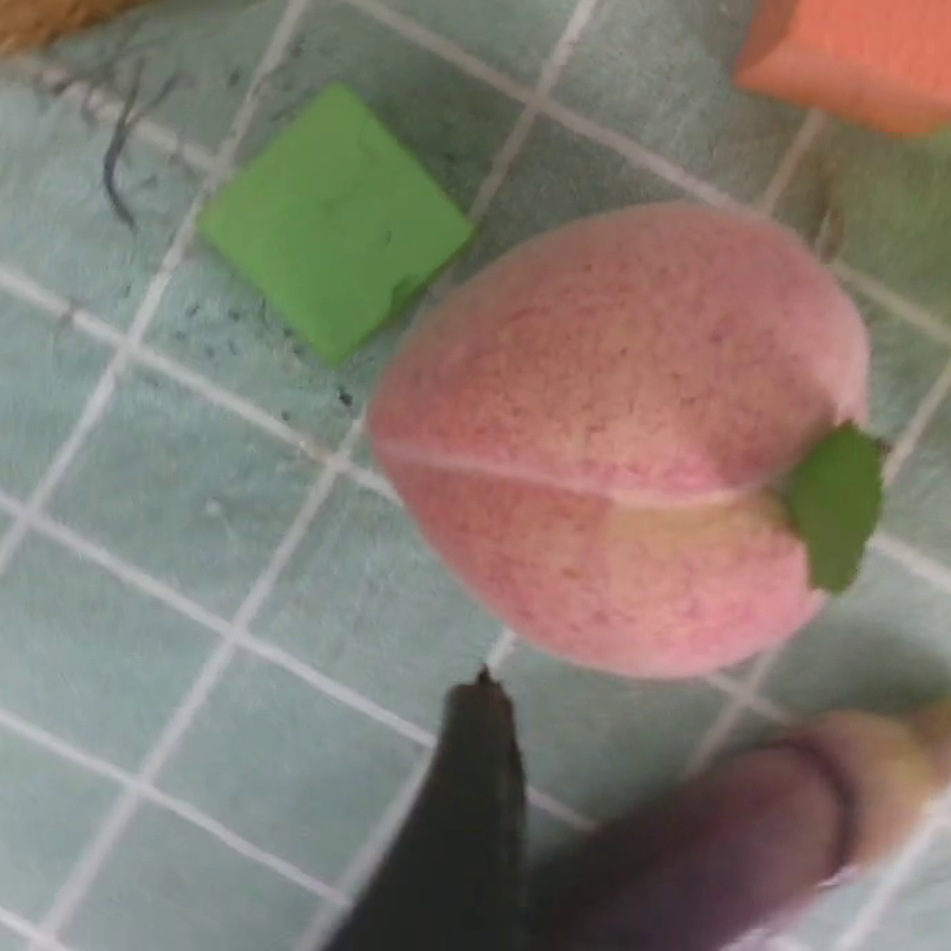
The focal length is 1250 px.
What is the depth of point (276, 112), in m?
0.239
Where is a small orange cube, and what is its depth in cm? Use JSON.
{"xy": [885, 28], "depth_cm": 20.4}
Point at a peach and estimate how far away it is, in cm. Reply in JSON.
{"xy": [608, 399], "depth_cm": 18.0}
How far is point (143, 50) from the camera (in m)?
0.237
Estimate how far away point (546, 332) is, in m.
0.186
